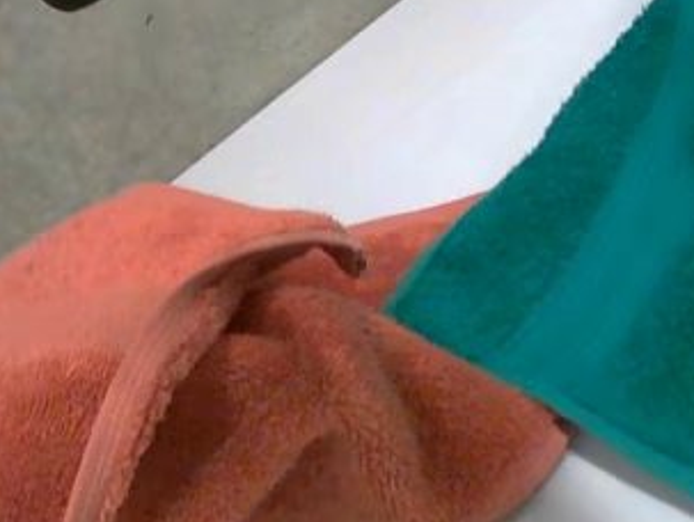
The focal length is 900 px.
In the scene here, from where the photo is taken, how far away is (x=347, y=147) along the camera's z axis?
534 mm

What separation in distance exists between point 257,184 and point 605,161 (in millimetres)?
279

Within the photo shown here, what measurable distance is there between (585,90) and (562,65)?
131 mm

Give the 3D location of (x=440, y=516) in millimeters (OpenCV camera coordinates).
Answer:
(27, 72, 259)

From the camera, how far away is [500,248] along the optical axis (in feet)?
1.09

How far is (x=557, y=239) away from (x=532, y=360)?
0.176 ft

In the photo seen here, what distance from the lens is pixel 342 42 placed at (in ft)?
2.20

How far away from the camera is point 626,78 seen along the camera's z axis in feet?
1.11

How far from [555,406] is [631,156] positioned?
0.11 metres

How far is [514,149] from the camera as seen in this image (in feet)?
1.42

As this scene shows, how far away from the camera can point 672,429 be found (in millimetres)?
255

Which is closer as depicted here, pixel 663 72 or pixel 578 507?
pixel 578 507

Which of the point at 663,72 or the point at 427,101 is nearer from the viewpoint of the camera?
the point at 663,72

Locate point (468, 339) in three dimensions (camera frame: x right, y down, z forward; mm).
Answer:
(43, 28, 318)

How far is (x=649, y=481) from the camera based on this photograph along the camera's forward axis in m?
0.25

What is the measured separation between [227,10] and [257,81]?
0.06 metres

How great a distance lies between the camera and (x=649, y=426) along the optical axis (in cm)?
25.9

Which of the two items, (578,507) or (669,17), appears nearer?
(578,507)

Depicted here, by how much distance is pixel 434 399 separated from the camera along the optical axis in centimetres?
26.5

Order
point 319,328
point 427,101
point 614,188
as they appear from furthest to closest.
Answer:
point 427,101 → point 614,188 → point 319,328

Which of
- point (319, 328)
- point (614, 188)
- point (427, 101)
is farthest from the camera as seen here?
point (427, 101)

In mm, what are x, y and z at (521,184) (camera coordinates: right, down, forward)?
(66, -29, 338)

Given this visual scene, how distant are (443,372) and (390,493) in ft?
0.13
